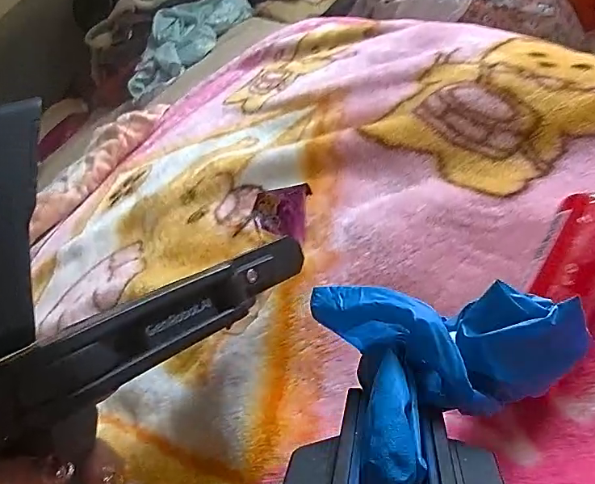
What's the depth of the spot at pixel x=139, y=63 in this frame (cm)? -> Around 124.4 centimetres.
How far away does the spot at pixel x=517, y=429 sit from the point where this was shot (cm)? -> Around 15.8 centimetres.
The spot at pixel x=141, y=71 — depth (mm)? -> Around 1205 millimetres.
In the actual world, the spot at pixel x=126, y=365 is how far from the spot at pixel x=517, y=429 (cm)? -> Around 13.5 centimetres.
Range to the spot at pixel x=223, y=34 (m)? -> Around 1.259 metres.
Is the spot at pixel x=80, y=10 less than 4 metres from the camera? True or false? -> True.
